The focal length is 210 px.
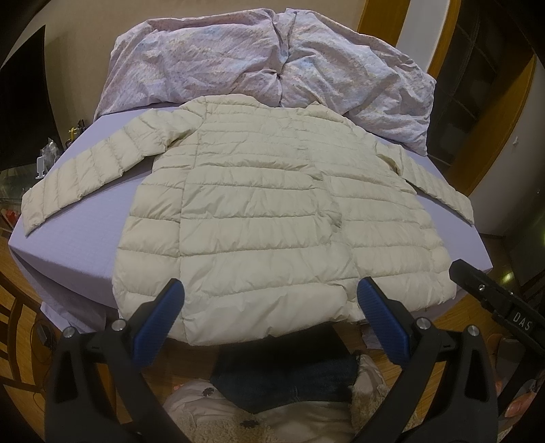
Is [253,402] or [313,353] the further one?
[313,353]

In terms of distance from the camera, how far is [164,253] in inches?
8.22

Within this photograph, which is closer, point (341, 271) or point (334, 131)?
point (341, 271)

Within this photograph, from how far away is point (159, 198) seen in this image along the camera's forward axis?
9.37 inches

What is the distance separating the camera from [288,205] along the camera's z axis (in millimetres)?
272

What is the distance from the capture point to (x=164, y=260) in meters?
0.20

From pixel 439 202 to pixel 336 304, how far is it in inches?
18.98

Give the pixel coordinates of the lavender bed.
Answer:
(89, 239)

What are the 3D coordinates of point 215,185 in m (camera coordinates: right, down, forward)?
(-0.074, -0.049, 0.267)

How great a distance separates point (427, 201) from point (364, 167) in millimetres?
217

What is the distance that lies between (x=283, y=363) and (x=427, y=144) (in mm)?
1612

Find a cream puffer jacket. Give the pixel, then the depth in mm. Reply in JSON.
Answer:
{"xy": [259, 211], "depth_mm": 257}

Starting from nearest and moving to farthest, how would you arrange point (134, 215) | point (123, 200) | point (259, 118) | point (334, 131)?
1. point (134, 215)
2. point (123, 200)
3. point (259, 118)
4. point (334, 131)

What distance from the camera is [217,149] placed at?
13.14 inches

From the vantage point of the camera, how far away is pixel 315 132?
460 millimetres

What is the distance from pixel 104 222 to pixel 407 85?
0.90 metres

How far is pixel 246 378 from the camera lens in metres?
0.32

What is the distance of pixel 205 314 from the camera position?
0.18 m

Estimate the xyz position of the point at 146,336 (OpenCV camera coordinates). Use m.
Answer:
(-0.050, 0.045, 0.064)
